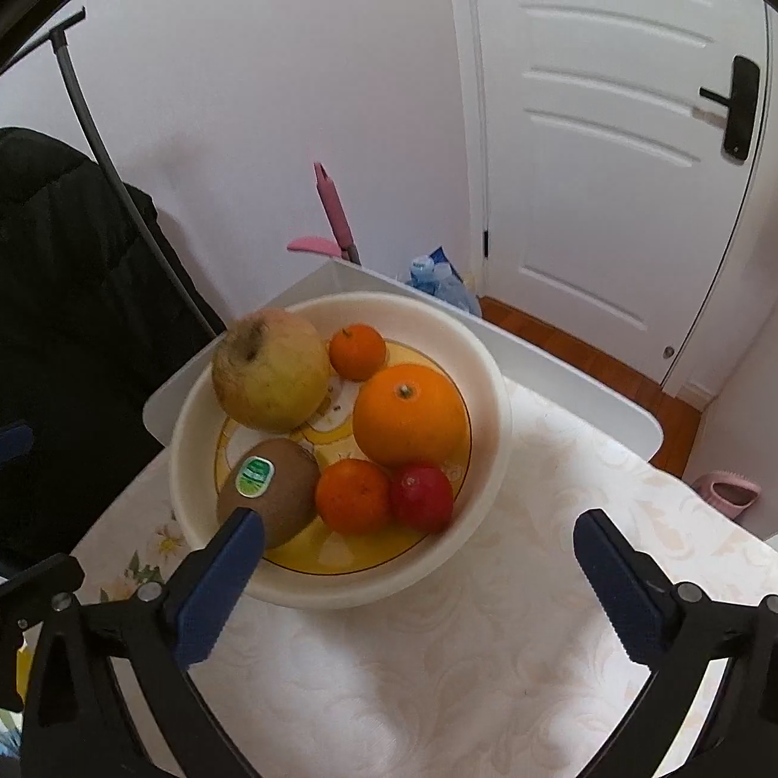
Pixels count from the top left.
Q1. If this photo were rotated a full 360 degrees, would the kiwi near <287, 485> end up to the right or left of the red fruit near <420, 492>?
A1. Left

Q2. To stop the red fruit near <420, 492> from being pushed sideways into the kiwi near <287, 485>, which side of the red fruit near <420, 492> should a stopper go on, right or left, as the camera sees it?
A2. Left

